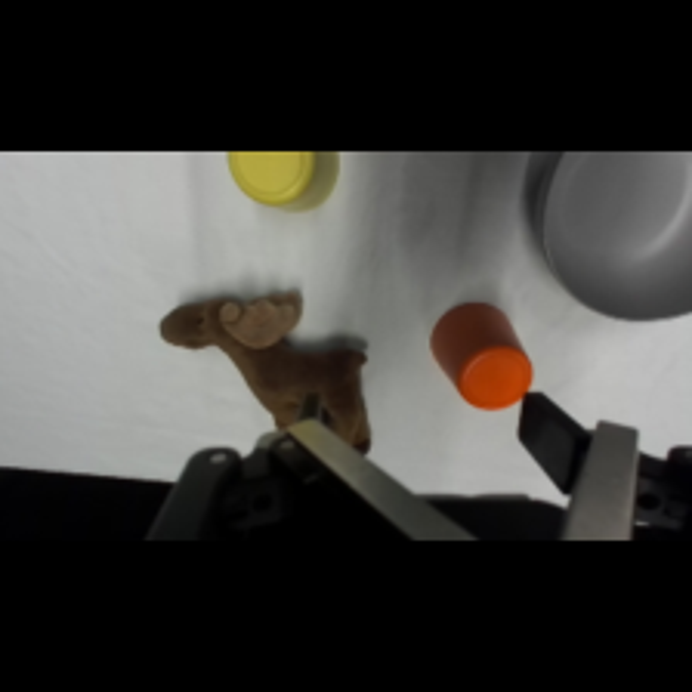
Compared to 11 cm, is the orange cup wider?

No

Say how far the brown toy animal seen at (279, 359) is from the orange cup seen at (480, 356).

17.1 cm

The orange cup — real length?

9.3 cm

